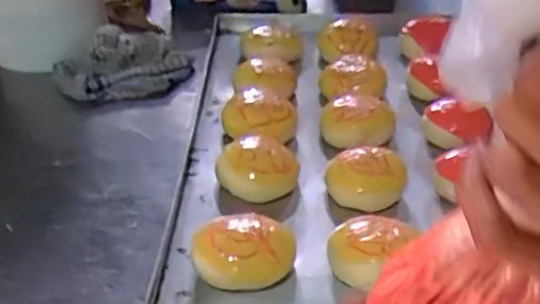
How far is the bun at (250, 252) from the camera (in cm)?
63.3
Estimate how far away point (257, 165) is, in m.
0.715
